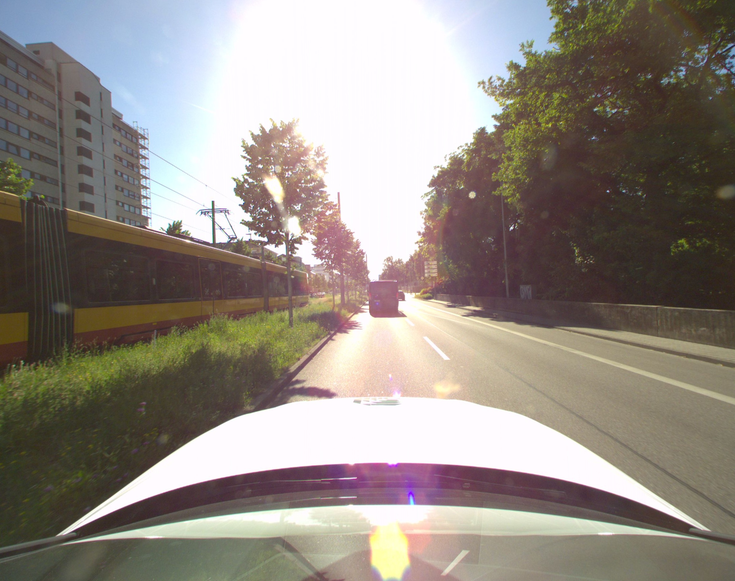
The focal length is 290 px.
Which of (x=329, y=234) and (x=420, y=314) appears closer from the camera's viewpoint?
(x=420, y=314)

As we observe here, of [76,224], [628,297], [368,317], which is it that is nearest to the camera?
[76,224]

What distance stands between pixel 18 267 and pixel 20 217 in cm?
90

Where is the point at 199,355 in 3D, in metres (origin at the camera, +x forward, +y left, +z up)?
(5.28, 3.01, -1.16)

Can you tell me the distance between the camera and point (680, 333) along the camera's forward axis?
23.1 ft

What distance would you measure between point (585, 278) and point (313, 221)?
1080 centimetres

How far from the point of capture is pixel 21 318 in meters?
5.34

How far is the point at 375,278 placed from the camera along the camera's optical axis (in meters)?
21.7

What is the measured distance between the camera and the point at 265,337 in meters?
7.55

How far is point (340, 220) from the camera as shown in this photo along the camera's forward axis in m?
10.4

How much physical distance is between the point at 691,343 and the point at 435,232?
1834 cm

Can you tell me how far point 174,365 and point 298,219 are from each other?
5922 mm

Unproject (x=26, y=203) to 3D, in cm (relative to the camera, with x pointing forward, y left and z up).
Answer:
(550, 636, 160)

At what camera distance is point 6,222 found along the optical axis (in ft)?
17.0

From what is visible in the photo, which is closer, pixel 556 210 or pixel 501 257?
pixel 556 210

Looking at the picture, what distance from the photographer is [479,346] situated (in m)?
7.56

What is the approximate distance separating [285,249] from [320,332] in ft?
10.5

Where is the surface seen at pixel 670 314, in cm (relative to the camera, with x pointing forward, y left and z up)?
(726, -777, -62)

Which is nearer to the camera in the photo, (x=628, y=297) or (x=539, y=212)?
(x=628, y=297)

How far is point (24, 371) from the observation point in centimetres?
507

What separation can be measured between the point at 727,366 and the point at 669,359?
2.41 ft

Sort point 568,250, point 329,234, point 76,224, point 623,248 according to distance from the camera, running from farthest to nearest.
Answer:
point 329,234 → point 568,250 → point 623,248 → point 76,224

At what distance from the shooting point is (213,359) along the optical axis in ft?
18.2
